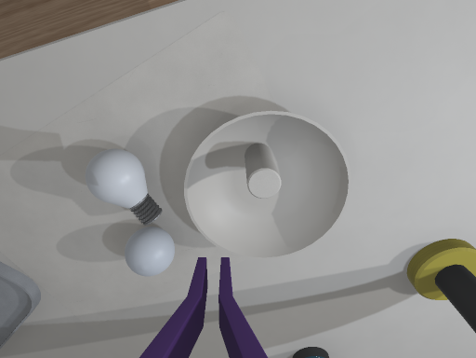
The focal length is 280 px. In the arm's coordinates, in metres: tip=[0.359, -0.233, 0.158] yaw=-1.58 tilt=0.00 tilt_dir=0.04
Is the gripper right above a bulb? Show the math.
Bulb: pixel (122, 183)
Spot straight below the gripper: (224, 160)
Error right in the picture ≈ -0.095 m
Error up in the picture ≈ -0.006 m
Picture right, in the arm's axes = (cos(yaw), sin(yaw)) = (cos(-1.58), sin(-1.58)) = (-0.009, -1.000)
Picture up, in the arm's axes = (-sin(yaw), cos(yaw)) = (1.000, -0.009)
Move = error right * picture right + error up * picture up = -0.095 * (-0.009, -1.000) + (-0.006) * (1.000, -0.009) = (-0.005, 0.095) m
New position = tip + move = (0.359, -0.233) + (-0.005, 0.095) = (0.354, -0.138) m
Length of the move = sqrt((-0.005)^2 + 0.095^2) = 0.095 m
Lined up (within 0.02 m)? 0.095 >= 0.02, so no
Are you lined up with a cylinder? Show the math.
Cylinder: pixel (261, 172)
Spot straight below the gripper: (224, 160)
Error right in the picture ≈ 0.033 m
Error up in the picture ≈ 0.017 m, ignoring height (the point only appears below the landing spot because of the viewpoint)
Picture right, in the arm's axes = (cos(yaw), sin(yaw)) = (cos(-1.58), sin(-1.58)) = (-0.009, -1.000)
Picture up, in the arm's axes = (-sin(yaw), cos(yaw)) = (1.000, -0.009)
Move = error right * picture right + error up * picture up = 0.033 * (-0.009, -1.000) + 0.017 * (1.000, -0.009) = (0.017, -0.033) m
New position = tip + move = (0.359, -0.233) + (0.017, -0.033) = (0.376, -0.266) m
Length of the move = sqrt(0.017^2 + (-0.033)^2) = 0.037 m
Lined up (within 0.02 m)? 0.037 >= 0.02, so no
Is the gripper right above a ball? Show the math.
Ball: pixel (150, 251)
Spot straight below the gripper: (224, 160)
Error right in the picture ≈ -0.079 m
Error up in the picture ≈ -0.088 m
Picture right, in the arm's axes = (cos(yaw), sin(yaw)) = (cos(-1.58), sin(-1.58)) = (-0.009, -1.000)
Picture up, in the arm's axes = (-sin(yaw), cos(yaw)) = (1.000, -0.009)
Move = error right * picture right + error up * picture up = -0.079 * (-0.009, -1.000) + (-0.088) * (1.000, -0.009) = (-0.087, 0.080) m
New position = tip + move = (0.359, -0.233) + (-0.087, 0.080) = (0.272, -0.153) m
Length of the move = sqrt((-0.087)^2 + 0.080^2) = 0.118 m
Lined up (within 0.02 m)? 0.118 >= 0.02, so no
